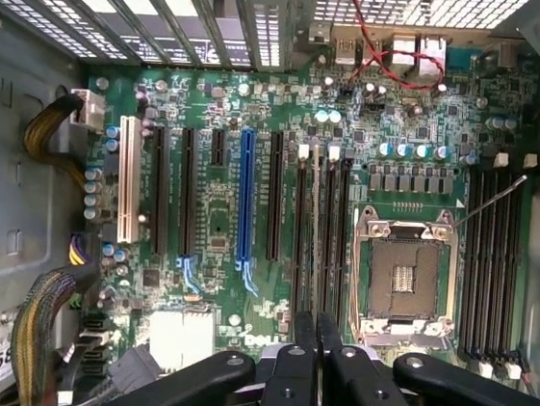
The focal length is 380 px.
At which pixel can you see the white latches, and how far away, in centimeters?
(334,152), 25.0 centimeters

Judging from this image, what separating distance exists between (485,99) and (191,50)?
206 mm

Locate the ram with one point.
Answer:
[315,241]

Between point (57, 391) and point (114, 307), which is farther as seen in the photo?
point (114, 307)

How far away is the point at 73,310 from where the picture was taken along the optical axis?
0.812 ft

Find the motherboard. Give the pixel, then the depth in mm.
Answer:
[198, 106], 269 mm

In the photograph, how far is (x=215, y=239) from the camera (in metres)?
0.27

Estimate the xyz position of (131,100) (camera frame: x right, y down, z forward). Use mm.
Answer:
(-97, -71, 269)

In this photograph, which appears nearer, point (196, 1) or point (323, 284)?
point (196, 1)

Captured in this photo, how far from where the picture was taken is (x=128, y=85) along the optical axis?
0.884 ft

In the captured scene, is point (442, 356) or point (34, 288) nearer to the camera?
point (34, 288)

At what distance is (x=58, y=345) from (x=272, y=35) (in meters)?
0.25

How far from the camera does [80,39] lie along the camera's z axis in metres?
0.23

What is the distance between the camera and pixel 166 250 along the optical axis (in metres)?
0.27

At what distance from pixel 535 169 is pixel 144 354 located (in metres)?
0.29

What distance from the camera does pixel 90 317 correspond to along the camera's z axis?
0.877ft

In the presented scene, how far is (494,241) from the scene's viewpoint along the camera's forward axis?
0.874ft

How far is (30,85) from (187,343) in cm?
18.9

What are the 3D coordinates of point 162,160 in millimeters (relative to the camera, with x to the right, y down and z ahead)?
(-73, -29, 260)

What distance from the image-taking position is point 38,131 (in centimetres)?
20.3
